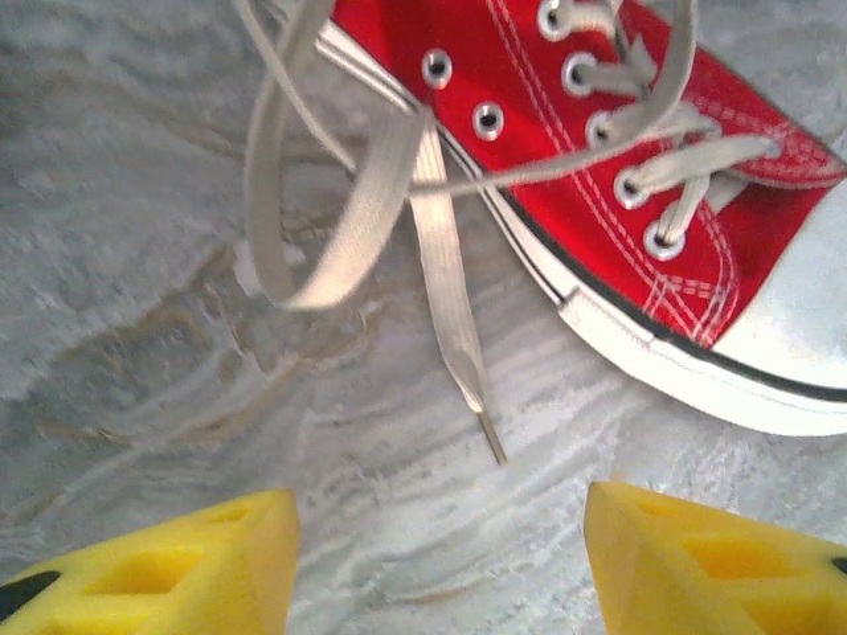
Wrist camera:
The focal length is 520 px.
Which image half, right or left, should the arm drop a lid in so it is on the other side from the shoe at pixel <657, 195>?
left

Would shoving the shoe at pixel <657, 195> rightward bring it closer to the middle of the picture?
no

